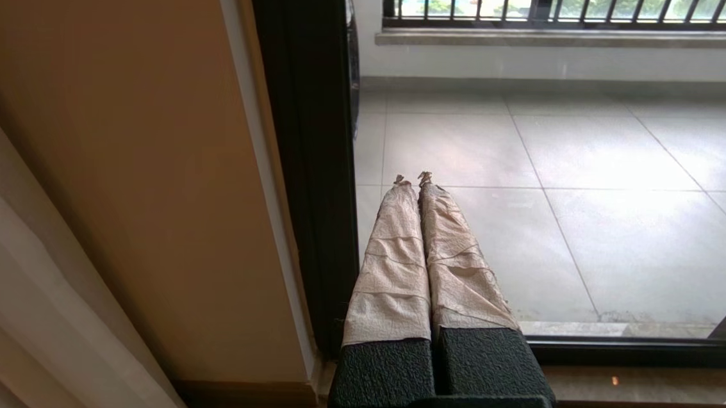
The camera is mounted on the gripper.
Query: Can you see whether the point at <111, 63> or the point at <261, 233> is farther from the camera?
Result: the point at <261, 233>
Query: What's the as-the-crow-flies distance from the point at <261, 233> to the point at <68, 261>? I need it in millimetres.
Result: about 220 millimetres
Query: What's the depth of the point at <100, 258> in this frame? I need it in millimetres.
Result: about 588 millimetres
